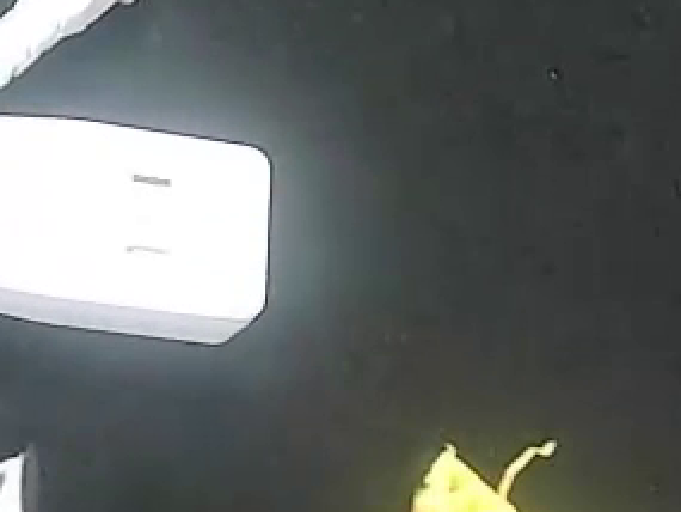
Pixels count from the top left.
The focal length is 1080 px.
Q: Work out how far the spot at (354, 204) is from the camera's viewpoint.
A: 8.3 inches.
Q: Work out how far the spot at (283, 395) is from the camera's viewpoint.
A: 7.5 inches.
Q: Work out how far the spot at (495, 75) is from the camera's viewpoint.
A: 9.4 inches.
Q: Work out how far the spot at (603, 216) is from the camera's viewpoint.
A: 9.4 inches.
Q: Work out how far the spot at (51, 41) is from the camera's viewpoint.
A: 7.1 inches.
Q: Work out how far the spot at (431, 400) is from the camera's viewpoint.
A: 8.1 inches.
